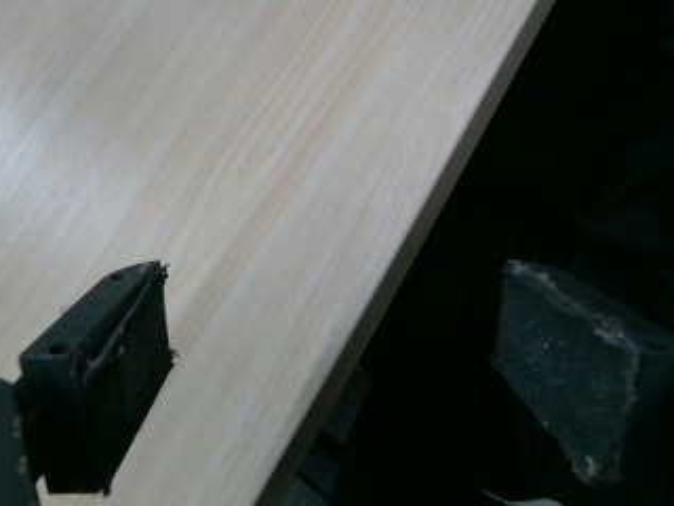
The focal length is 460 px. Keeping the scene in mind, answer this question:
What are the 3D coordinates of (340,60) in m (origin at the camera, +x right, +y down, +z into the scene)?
(0.001, -0.072, 0.172)

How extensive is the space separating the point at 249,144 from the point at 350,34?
0.187 ft

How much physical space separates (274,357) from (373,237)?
4.7cm

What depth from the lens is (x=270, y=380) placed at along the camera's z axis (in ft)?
0.44

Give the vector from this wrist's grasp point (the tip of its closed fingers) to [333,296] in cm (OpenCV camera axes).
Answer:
(-0.1, 0.5, 2.3)

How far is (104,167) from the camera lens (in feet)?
0.64

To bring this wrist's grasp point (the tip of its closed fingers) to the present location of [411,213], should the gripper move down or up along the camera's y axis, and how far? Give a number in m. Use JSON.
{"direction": "up", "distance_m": 0.019}

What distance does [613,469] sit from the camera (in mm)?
68

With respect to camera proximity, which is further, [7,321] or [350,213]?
[7,321]

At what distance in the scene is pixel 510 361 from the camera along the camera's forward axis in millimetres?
94

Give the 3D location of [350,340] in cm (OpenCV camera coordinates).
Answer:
(0.4, 2.5, 13.2)

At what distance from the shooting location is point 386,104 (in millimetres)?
158

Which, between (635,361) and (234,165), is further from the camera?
(234,165)

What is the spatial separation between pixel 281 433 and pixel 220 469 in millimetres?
21

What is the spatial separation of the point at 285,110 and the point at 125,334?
0.12 meters

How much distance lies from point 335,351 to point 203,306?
1.95 inches

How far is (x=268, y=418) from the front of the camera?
0.423 feet

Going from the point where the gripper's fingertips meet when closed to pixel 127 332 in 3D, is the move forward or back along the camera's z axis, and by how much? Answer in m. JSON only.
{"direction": "back", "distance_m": 0.037}

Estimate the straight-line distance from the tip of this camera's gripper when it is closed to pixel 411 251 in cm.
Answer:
3.7

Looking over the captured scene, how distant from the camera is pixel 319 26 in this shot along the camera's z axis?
183 mm

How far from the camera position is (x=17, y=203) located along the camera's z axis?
0.676 feet

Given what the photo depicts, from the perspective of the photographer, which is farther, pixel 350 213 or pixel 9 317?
pixel 9 317

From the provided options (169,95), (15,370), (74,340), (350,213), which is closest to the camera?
(74,340)

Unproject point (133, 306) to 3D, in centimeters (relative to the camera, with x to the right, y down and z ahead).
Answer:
(-3.7, 1.0, 8.0)

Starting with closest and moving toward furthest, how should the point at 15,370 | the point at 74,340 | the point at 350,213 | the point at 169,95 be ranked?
the point at 74,340
the point at 350,213
the point at 15,370
the point at 169,95

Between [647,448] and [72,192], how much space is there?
21.3cm

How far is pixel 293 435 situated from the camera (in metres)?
0.12
